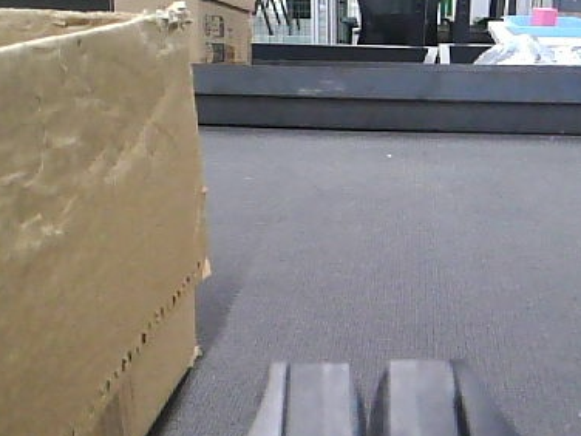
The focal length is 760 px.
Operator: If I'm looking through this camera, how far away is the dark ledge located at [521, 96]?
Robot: About 963 mm
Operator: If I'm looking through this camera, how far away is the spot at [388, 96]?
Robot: About 999 mm
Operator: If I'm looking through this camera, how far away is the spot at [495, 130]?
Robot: About 988 mm
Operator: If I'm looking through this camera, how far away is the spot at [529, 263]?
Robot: About 571 mm
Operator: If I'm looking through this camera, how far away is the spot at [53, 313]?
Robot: About 248 mm
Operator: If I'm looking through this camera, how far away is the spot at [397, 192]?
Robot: About 746 mm
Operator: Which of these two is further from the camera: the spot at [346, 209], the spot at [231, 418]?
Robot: The spot at [346, 209]
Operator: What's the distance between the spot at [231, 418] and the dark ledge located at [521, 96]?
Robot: About 702 mm
